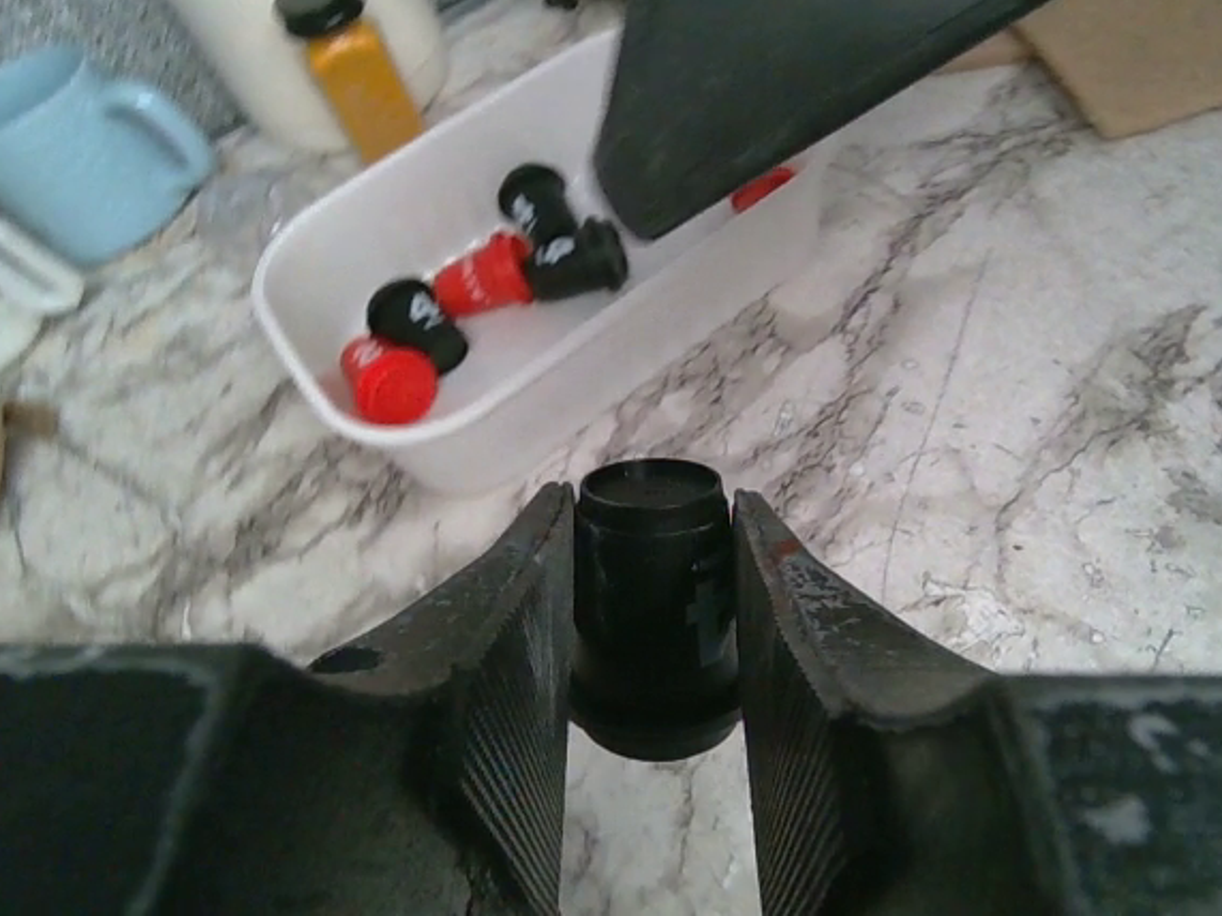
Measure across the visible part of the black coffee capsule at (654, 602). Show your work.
Real size ≈ 5.0 cm
Endpoints: (654, 459), (654, 760)
Size in the image = 760 - 459 = 301 px
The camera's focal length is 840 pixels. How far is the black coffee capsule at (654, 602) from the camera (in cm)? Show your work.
Distance = focal length · real size / size in the image = 840 · 5.0 / 301 = 14.0 cm
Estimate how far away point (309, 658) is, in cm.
32.1
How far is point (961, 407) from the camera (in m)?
0.333
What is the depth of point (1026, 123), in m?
0.420
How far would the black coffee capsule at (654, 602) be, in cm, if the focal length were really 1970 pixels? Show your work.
Distance = focal length · real size / size in the image = 1970 · 5.0 / 301 = 32.7 cm
